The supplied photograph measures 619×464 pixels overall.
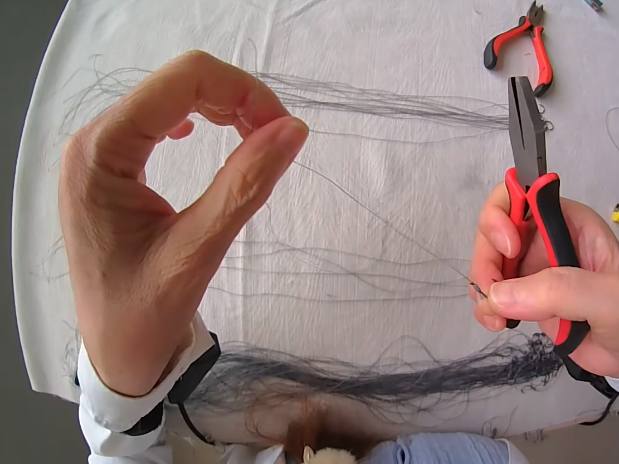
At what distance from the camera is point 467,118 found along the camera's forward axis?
256 mm

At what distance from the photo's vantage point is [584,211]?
112mm

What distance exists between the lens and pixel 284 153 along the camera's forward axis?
4.03 inches

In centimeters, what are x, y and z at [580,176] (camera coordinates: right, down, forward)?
(24.9, -5.9, 24.5)

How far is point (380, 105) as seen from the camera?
263 mm

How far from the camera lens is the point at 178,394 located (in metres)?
0.23

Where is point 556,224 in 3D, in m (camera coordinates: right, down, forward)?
(0.092, -0.004, 0.105)

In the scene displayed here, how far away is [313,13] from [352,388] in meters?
0.33

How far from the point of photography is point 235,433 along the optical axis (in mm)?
278

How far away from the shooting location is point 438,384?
256 millimetres

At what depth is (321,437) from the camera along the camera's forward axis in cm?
26.5

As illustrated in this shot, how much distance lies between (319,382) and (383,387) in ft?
0.17

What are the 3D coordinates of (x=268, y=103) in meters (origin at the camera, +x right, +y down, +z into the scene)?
(-0.014, -0.039, 0.100)

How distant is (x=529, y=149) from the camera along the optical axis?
0.340 feet

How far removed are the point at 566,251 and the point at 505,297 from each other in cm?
3.1

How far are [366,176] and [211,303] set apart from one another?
6.42 inches
